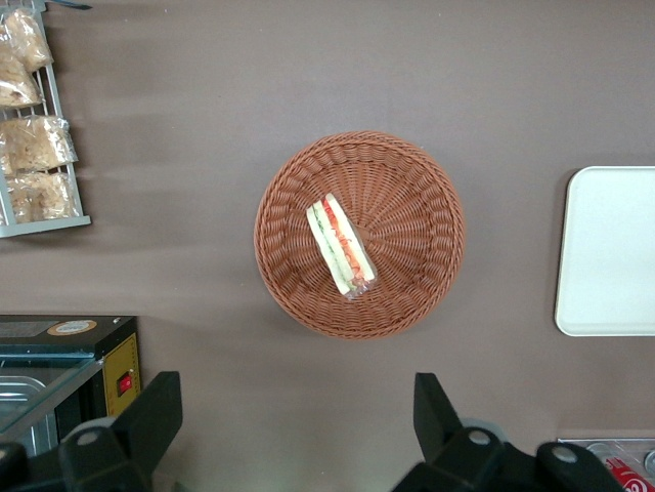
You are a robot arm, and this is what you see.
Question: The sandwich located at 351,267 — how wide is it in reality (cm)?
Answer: I'd put it at 5.2 cm.

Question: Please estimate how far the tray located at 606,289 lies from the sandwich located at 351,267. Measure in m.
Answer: That's roughly 0.431 m.

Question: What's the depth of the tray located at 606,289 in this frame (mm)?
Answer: It's roughly 624 mm from the lens.

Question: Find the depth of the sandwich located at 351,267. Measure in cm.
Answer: Maybe 50.0 cm.

